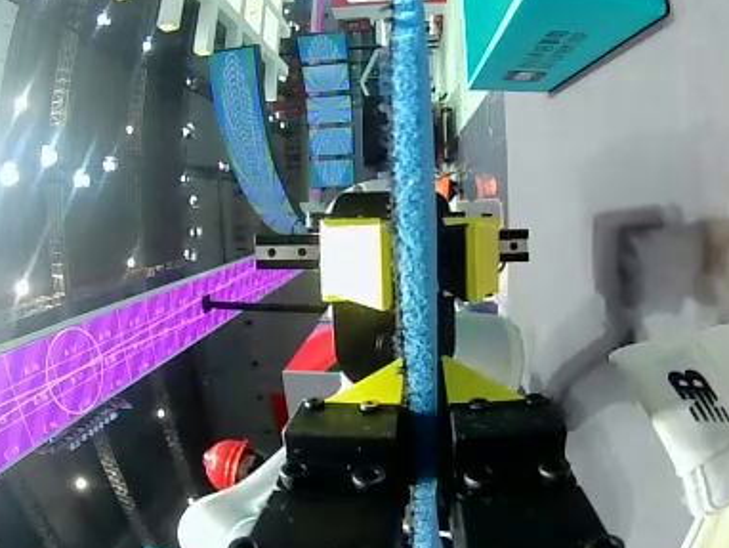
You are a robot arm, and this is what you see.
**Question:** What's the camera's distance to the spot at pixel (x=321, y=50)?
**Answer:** 7.03 metres.

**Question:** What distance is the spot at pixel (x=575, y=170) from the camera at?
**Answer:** 0.50 metres.

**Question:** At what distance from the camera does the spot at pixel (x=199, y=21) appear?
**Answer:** 6.24 metres.

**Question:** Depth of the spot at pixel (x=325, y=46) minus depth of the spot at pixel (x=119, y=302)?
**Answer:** 1.30 metres.

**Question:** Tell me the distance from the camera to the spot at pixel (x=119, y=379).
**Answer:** 5.59 metres.

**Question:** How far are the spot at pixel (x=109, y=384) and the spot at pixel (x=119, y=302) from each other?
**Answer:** 1.33 metres.

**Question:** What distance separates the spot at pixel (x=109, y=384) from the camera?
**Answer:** 5.36 metres.

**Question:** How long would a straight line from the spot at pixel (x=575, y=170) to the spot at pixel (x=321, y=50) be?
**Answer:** 7.83 metres.

